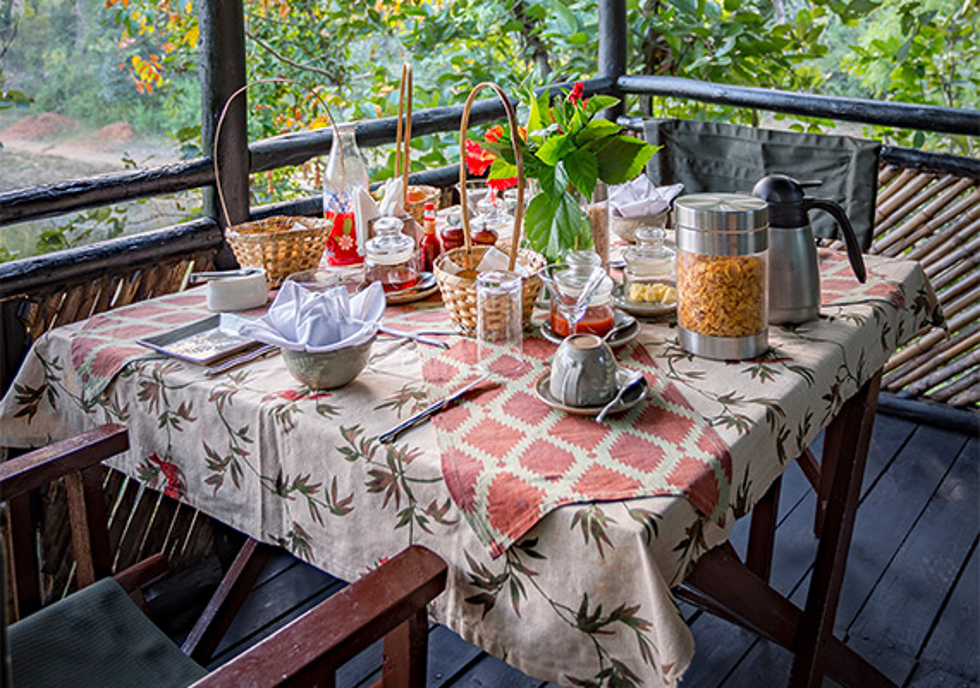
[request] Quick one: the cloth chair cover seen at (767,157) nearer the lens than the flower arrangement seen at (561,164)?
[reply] No
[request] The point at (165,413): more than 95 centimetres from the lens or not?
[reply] Yes
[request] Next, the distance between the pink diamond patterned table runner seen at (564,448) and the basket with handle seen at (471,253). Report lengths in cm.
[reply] Between the pink diamond patterned table runner seen at (564,448) and the basket with handle seen at (471,253), the distance is 48.9 centimetres.
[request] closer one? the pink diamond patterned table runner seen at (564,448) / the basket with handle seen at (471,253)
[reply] For the pink diamond patterned table runner seen at (564,448) versus the basket with handle seen at (471,253), closer to the camera is the pink diamond patterned table runner.
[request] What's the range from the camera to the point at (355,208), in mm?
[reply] Measured from the camera, the point at (355,208) is 2145 millimetres away.
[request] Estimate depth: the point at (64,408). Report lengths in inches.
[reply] The point at (64,408) sits 76.2 inches from the camera.
